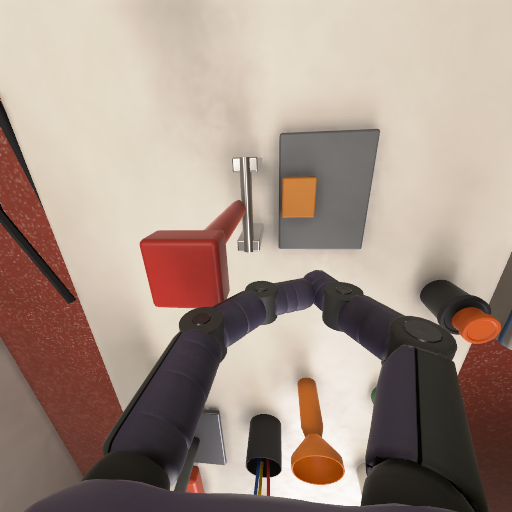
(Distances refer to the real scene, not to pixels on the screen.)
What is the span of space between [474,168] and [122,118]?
53.9 centimetres

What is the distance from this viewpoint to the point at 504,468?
176.1cm

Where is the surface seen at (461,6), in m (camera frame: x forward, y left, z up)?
(0.273, -0.247, 0.300)

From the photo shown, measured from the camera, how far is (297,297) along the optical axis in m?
0.11

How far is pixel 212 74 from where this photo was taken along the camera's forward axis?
0.32 metres

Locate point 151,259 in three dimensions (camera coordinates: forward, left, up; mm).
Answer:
(113, 52, -2)

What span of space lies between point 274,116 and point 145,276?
37.6cm

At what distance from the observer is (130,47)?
31.7 centimetres

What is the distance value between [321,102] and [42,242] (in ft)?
5.58

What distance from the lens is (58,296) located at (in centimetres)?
149.0

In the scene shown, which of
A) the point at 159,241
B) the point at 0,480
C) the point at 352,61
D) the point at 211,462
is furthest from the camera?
the point at 0,480

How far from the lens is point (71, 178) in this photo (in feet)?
1.30

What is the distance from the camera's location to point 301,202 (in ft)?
1.13

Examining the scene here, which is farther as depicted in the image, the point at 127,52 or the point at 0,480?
the point at 0,480

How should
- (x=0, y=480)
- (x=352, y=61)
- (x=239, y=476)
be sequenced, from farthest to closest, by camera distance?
1. (x=0, y=480)
2. (x=239, y=476)
3. (x=352, y=61)

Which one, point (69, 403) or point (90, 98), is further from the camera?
point (69, 403)

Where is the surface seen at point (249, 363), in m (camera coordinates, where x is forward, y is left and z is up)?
(0.531, 0.015, -0.251)

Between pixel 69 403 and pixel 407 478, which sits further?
pixel 69 403

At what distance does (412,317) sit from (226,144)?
350 mm

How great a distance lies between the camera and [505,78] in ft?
0.97

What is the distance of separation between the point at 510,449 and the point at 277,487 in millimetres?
2145

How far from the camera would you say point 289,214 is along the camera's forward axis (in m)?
0.35

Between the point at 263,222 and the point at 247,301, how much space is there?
306 millimetres
